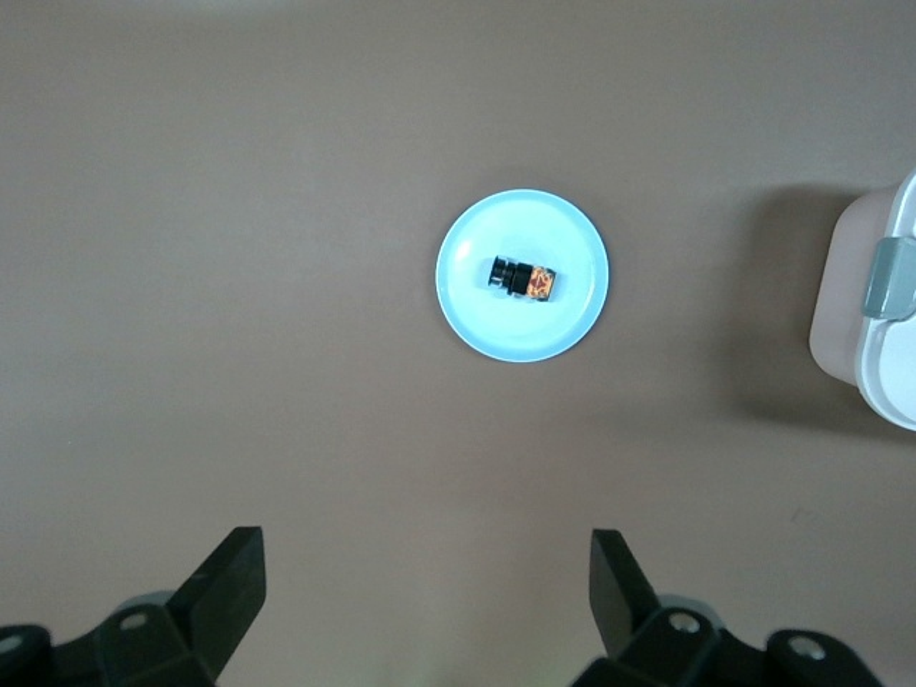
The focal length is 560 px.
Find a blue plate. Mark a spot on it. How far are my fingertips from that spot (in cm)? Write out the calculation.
Where the fingertips would meet: pixel (427, 559), depth ~ 16.4 cm
Blue plate: pixel (533, 228), depth ~ 60.5 cm
Forward = object depth - fingertip depth = 60.5 - 16.4 = 44.1 cm
Right of the fingertips ~ 8.7 cm
Down from the fingertips ~ -19.4 cm
Total distance = sqrt(forward**2 + right**2 + down**2) = sqrt(44.1**2 + 8.7**2 + (-19.4)**2) = 49.0 cm
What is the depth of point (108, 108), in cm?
63.8
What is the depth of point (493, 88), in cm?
59.6
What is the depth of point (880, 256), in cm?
44.5
